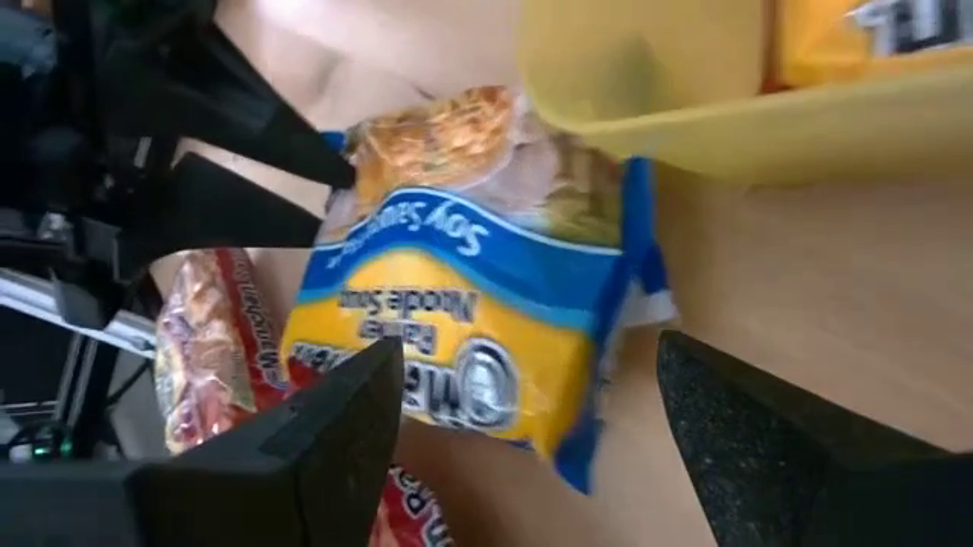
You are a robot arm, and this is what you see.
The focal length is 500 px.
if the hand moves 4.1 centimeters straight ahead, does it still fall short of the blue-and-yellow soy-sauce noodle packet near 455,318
no
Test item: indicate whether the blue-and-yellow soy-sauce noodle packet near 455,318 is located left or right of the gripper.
Left, no doubt.
